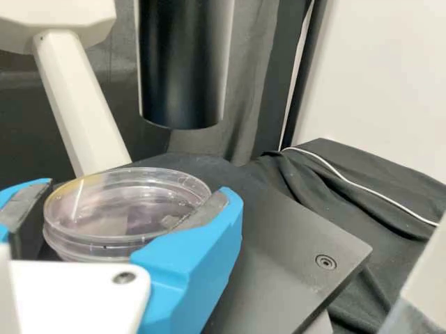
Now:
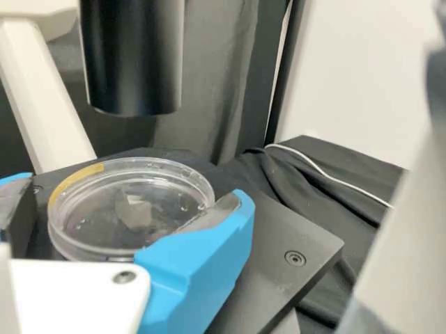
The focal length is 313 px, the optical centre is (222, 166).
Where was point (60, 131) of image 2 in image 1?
[99, 136]
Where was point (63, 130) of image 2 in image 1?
[102, 135]
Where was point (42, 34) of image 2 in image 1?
[82, 44]
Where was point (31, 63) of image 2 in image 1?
[72, 71]
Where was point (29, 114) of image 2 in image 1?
[70, 119]
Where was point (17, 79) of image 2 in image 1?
[59, 86]
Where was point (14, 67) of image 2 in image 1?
[57, 75]
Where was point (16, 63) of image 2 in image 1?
[58, 71]
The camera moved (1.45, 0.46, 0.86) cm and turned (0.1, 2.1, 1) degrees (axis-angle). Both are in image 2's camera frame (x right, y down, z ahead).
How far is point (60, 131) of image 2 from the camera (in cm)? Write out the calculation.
Same point in image 1: (99, 136)
Lens distortion: small
With the camera's turn undone = (99, 136) rotated by (-0.1, -2.1, -1) degrees = (85, 138)
Disparity in x = 85 − 60 = 25 px
Pixels from centre = 85 − 222 = -137 px
Depth = (focal length × move right − pixels from centre × move ahead) / disparity = (313 × 1.45 − (-137) × 0.86) / 25 = (453.85 − (-117.82)) / 25 = 571.67 / 25 = 22.9 cm
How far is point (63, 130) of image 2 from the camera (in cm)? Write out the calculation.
Same point in image 1: (102, 135)
Lens distortion: small
With the camera's turn undone = (102, 135) rotated by (-0.1, -2.1, -1) degrees = (88, 137)
Disparity in x = 88 − 63 = 25 px
Pixels from centre = 88 − 222 = -134 px
Depth = (focal length × move right − pixels from centre × move ahead) / disparity = (313 × 1.45 − (-134) × 0.86) / 25 = (453.85 − (-115.24)) / 25 = 569.09 / 25 = 22.8 cm
